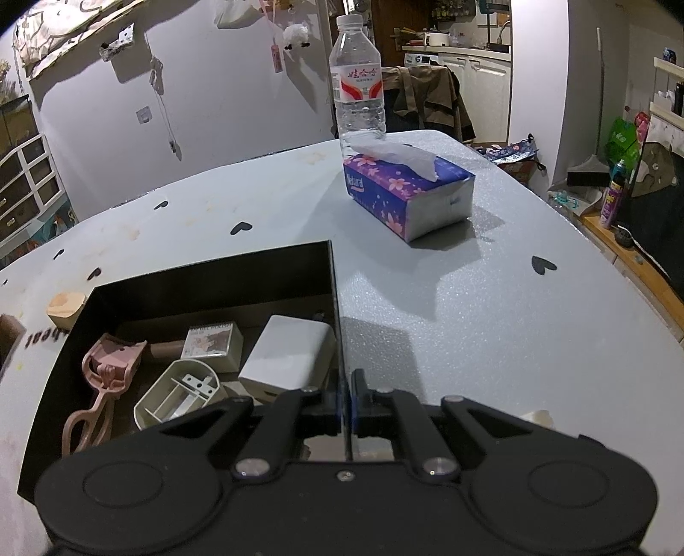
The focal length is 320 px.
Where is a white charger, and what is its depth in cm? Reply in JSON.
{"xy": [289, 357], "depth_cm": 18.2}
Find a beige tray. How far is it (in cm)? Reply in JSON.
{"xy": [180, 400], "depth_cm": 18.6}
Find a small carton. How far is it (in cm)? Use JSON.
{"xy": [212, 344], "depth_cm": 20.3}
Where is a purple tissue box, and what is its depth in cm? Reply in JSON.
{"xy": [408, 190], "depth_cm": 26.3}
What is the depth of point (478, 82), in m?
1.57
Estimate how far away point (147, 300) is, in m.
0.21
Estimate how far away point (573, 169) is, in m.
1.20
